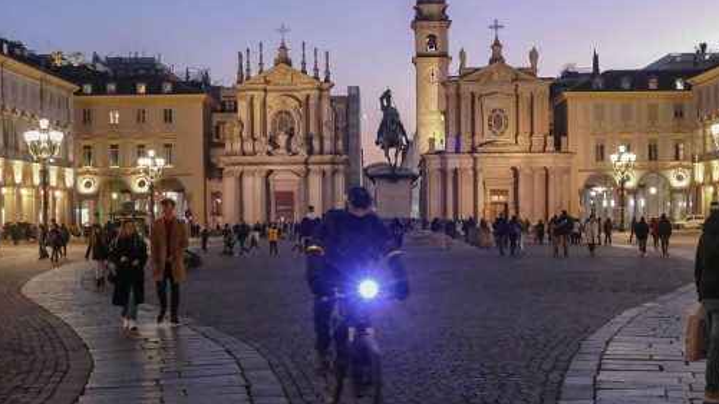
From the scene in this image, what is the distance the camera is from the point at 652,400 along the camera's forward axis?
9.91 meters

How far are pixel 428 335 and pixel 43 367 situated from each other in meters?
5.00

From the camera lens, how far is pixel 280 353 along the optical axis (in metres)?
13.8

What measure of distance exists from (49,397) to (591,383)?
194 inches

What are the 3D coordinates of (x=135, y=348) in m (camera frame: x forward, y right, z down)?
(14.38, -2.69, 1.77)

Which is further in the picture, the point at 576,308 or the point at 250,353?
the point at 576,308

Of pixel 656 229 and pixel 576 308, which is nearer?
pixel 576 308

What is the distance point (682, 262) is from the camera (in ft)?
123

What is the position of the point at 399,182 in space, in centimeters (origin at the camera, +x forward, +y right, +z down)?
(7678, 261, -125)

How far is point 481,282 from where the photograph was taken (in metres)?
27.9

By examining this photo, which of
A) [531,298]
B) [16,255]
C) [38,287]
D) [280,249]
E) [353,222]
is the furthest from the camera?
[280,249]

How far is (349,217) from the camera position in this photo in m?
9.48

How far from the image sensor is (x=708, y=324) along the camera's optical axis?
1002 cm

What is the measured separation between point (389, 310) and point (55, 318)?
5.35m

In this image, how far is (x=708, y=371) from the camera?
976 cm

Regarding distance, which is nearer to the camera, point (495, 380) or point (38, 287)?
point (495, 380)

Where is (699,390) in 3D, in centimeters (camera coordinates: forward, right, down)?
(1039, 301, 167)

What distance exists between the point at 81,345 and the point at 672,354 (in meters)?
7.16

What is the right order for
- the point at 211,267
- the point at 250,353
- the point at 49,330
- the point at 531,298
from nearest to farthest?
the point at 250,353, the point at 49,330, the point at 531,298, the point at 211,267

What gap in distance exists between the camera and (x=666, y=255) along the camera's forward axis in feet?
142

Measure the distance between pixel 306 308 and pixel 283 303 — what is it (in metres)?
1.64

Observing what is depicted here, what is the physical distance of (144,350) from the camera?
1421 cm

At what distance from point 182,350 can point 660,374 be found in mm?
5669
